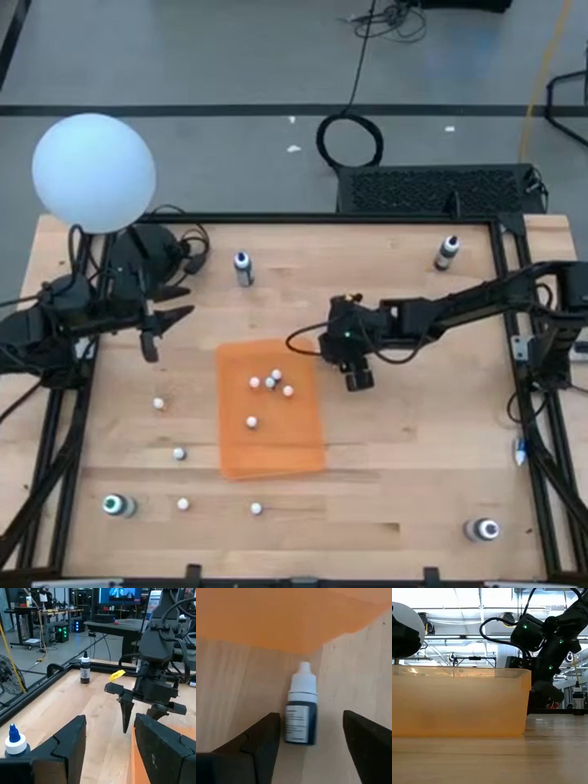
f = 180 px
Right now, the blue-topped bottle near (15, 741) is 181 millimeters from the gripper tips.
